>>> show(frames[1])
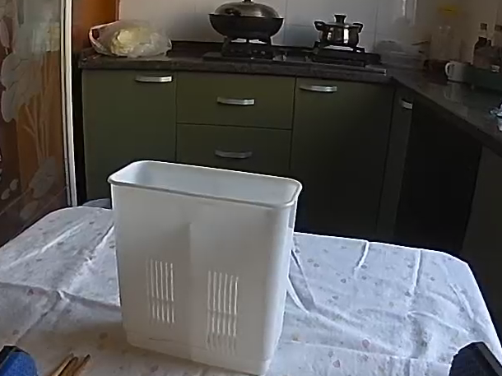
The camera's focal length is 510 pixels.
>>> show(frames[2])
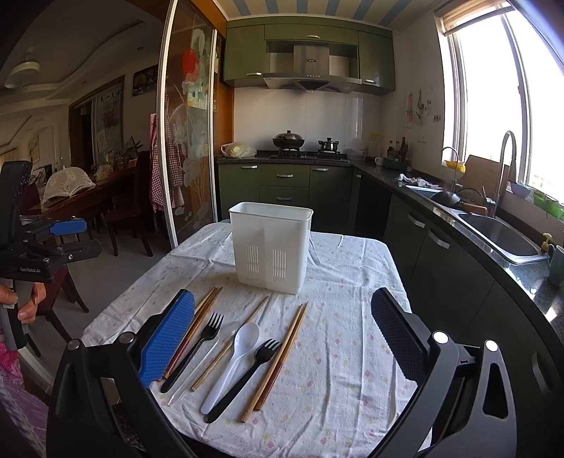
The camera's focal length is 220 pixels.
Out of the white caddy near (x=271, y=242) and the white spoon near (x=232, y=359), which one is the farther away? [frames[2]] white caddy
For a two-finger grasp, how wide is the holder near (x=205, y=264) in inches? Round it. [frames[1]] 6
